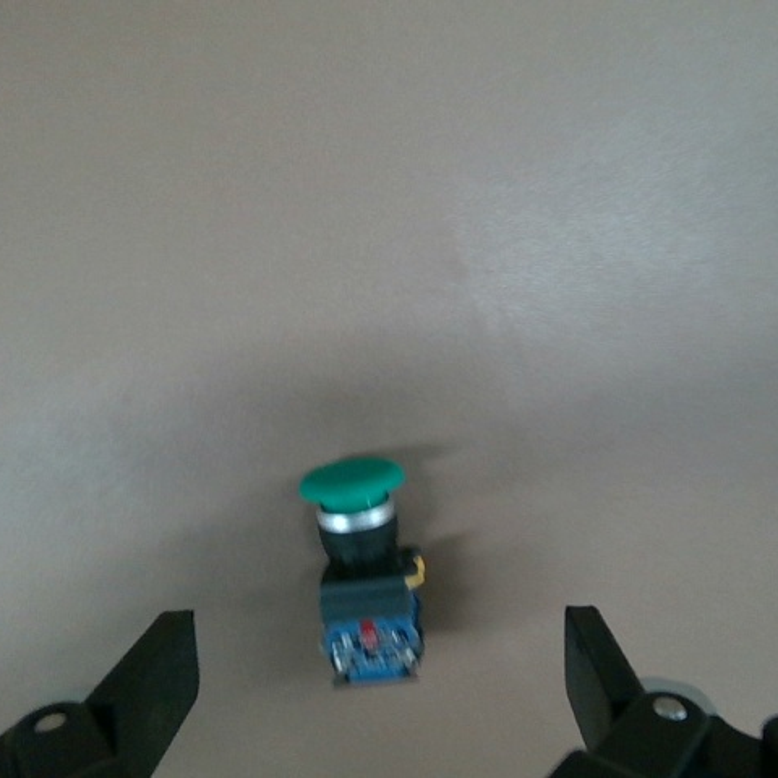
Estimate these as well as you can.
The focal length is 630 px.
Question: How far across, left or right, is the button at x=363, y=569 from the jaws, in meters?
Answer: Left: 0.010 meters

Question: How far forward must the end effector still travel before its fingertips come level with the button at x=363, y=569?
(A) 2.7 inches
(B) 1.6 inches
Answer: A

